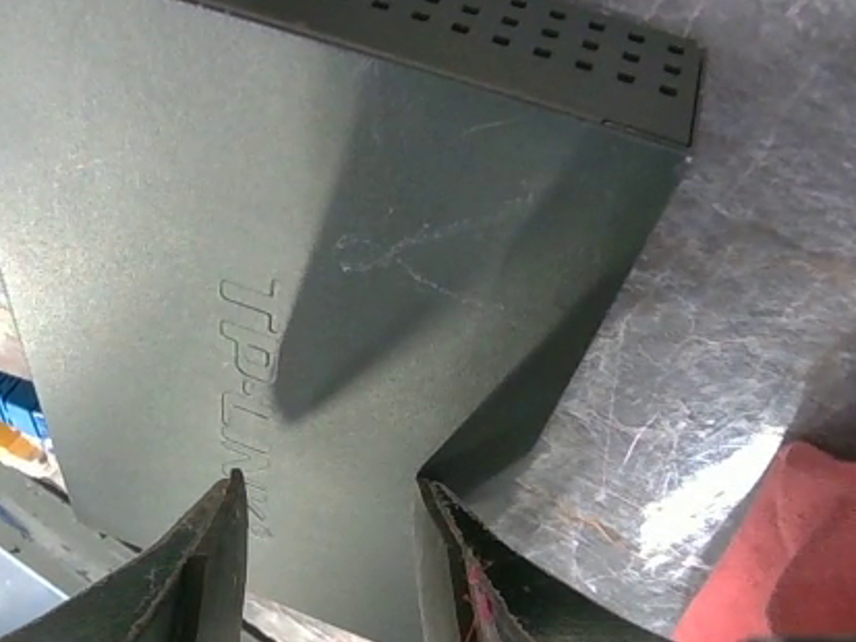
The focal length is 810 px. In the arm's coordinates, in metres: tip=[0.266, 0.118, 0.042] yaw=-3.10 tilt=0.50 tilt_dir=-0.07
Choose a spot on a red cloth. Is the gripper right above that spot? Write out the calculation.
Red cloth: at (846, 549)
Where the gripper would land: (356, 462)
Error right in the image ≈ 0.078 m
Error up in the image ≈ 0.022 m (as if seen from straight overhead; perspective puts the point's pixel below the landing spot)
Image right, in the arm's axes = (cos(yaw), sin(yaw)) = (cos(-3.10), sin(-3.10)) = (-0.999, -0.042)
Image up, in the arm's axes = (-sin(yaw), cos(yaw)) = (0.042, -0.999)
Move = error right · image right + error up · image up = 0.078 · (-0.999, -0.042) + 0.022 · (0.042, -0.999) = (-0.077, -0.025) m
Target = tip + move = (0.266, 0.118) + (-0.077, -0.025) = (0.189, 0.093) m
Distance to move = √((-0.077)² + (-0.025)²) = 0.081 m
Lined up (within 0.02 m)? 0.081 ≥ 0.02, so no
